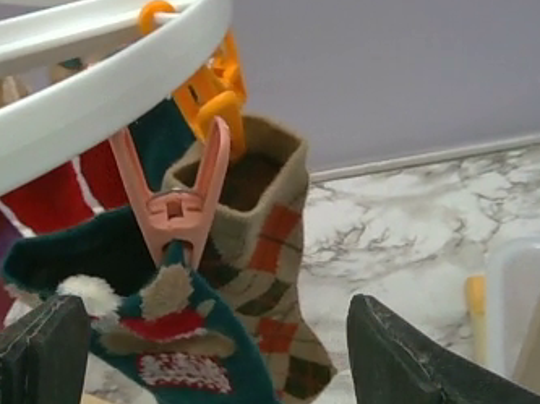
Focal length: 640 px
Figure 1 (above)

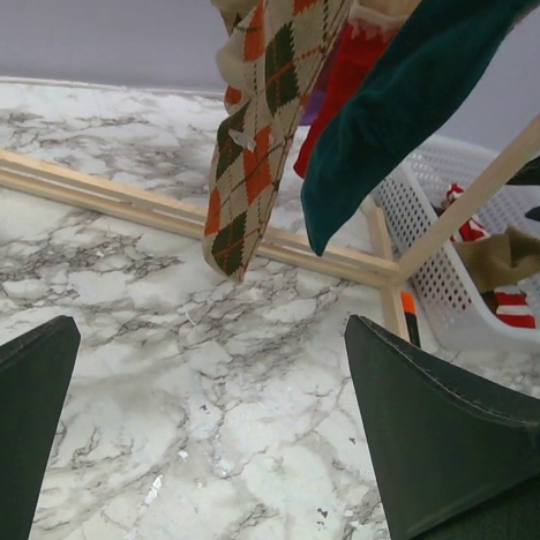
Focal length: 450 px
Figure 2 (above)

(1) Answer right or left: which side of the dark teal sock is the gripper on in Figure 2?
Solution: Left.
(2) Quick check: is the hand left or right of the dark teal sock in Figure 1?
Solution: Right.
